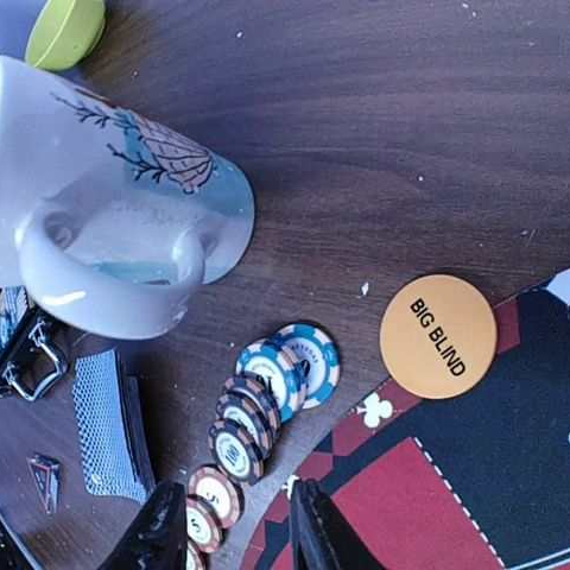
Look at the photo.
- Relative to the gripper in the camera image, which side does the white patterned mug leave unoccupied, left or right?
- right
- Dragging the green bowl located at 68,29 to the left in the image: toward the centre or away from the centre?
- away from the centre
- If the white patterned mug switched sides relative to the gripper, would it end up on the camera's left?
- no
